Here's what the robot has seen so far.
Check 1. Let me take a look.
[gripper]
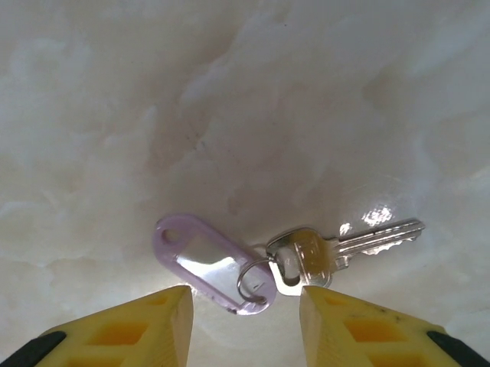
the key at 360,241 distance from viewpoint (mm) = 103
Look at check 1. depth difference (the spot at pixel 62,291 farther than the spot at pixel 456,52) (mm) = 28
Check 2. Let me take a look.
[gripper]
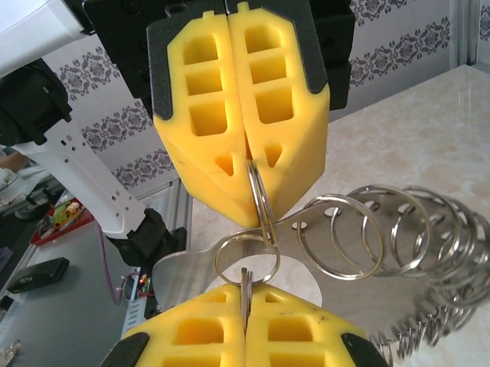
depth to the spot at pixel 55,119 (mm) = 377
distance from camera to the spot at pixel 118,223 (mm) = 464
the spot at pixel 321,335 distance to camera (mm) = 63
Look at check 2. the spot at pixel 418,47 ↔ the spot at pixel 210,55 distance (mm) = 789
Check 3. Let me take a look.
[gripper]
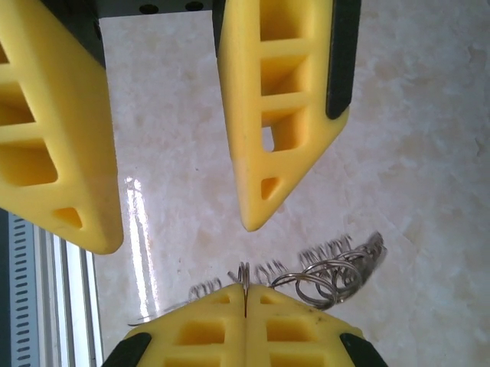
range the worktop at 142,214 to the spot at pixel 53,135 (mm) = 410
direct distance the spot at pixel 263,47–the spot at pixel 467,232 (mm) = 469
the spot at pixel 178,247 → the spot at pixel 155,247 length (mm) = 34
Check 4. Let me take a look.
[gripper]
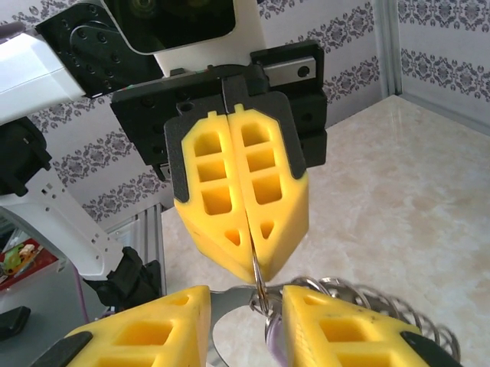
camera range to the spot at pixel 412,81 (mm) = 777
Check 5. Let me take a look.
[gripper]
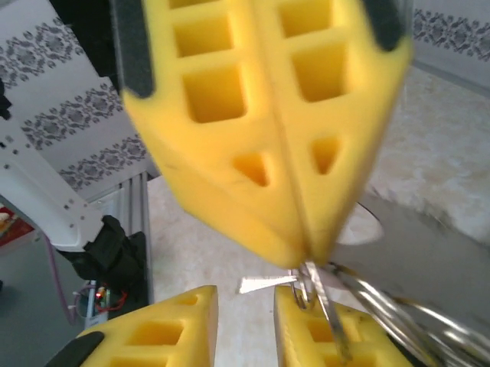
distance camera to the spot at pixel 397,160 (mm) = 532
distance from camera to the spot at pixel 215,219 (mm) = 61
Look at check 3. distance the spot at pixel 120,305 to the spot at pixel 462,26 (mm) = 686
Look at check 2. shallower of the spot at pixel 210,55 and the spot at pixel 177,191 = spot at pixel 210,55
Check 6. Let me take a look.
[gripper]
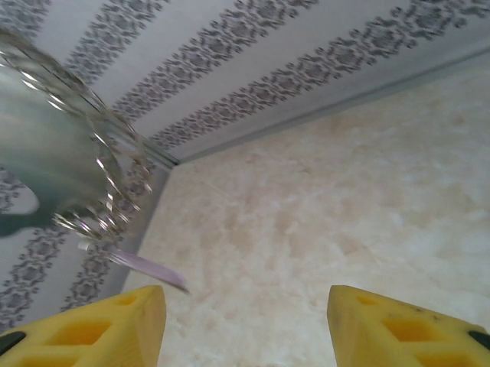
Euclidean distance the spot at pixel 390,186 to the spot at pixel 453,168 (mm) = 72
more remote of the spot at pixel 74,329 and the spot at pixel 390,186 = spot at pixel 390,186
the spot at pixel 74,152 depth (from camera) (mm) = 123
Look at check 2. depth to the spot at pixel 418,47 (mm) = 703
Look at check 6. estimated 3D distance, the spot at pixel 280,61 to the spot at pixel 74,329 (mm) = 535
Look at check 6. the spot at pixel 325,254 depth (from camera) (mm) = 414
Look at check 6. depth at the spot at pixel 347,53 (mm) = 479
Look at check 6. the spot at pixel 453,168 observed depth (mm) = 352
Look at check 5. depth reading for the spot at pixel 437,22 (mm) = 648
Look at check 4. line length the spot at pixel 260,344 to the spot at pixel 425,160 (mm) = 470
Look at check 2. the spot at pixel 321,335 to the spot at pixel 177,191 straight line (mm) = 763
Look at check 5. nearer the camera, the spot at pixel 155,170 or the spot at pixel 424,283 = spot at pixel 424,283
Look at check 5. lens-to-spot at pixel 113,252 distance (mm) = 466
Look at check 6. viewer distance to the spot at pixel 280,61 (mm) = 530
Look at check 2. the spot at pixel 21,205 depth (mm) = 1273
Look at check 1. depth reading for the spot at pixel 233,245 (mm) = 105
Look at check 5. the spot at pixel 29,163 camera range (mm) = 346
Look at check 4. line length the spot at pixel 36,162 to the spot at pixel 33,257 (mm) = 653
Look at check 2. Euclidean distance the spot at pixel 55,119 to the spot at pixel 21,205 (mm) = 1160
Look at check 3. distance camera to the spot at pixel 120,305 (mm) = 421
